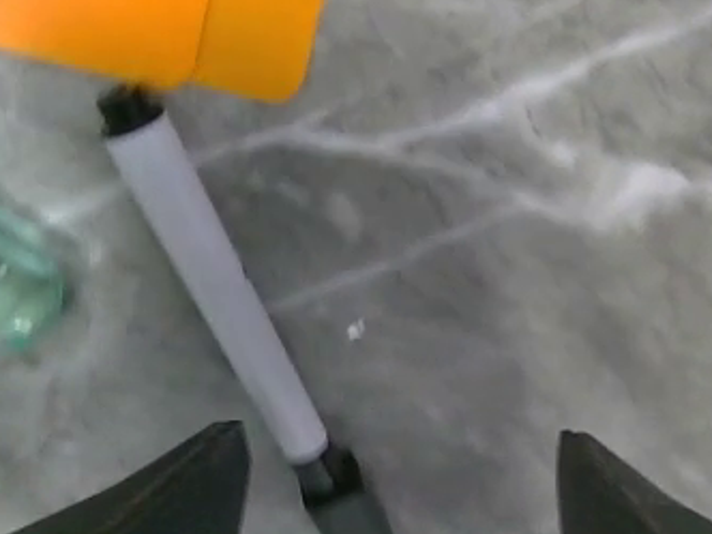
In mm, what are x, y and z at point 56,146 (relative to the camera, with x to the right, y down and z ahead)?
(-45, -18, 132)

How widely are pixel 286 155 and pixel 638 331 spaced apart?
0.082 meters

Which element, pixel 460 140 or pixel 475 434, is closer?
pixel 460 140

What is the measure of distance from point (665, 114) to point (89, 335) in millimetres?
108

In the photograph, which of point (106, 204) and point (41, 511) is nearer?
point (106, 204)

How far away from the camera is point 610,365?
172mm

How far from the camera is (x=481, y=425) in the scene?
173 millimetres

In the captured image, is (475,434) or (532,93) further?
(475,434)

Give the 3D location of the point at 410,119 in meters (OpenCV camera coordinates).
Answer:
(0.009, -0.024, 0.141)

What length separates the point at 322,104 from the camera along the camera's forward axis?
137 millimetres

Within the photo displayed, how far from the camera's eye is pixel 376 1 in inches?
5.17

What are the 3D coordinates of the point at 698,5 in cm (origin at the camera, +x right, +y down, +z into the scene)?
(5.8, -4.4, 14.1)

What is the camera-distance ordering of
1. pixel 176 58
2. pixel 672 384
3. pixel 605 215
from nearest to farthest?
pixel 176 58 < pixel 605 215 < pixel 672 384

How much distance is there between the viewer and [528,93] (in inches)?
5.60

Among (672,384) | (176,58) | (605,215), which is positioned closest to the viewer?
(176,58)

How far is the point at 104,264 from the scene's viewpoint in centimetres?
14.2

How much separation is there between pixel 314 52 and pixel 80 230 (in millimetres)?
47

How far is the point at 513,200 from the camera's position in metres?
0.151

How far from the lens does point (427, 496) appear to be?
0.179 m

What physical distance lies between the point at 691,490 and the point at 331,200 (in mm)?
119

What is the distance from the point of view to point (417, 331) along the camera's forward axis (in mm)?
159
